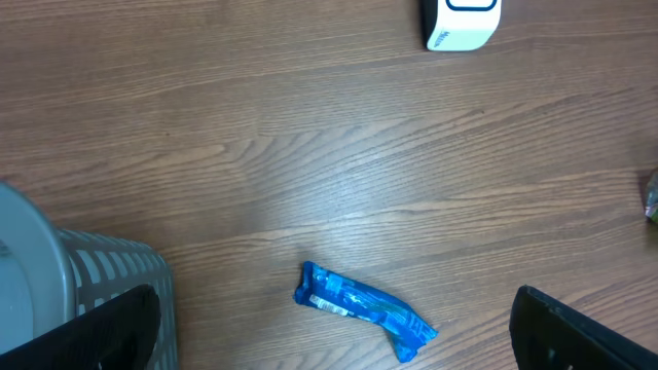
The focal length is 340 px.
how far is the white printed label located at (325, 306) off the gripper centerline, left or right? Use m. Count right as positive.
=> -0.006
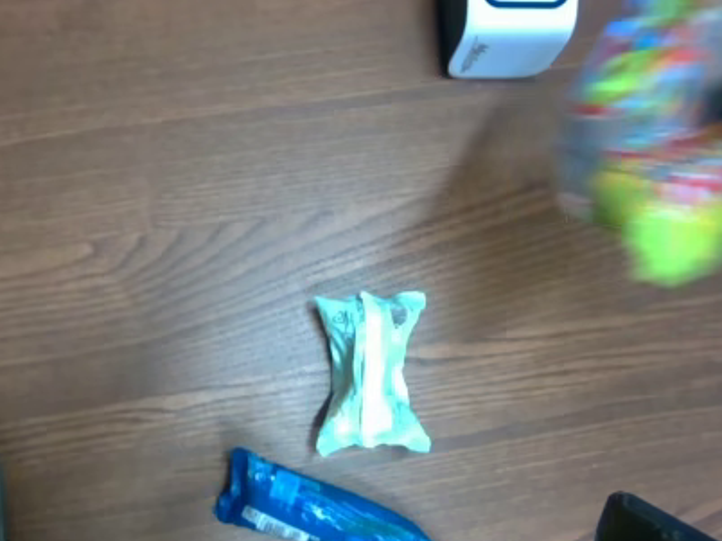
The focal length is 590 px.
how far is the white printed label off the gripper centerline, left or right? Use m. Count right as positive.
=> -0.009
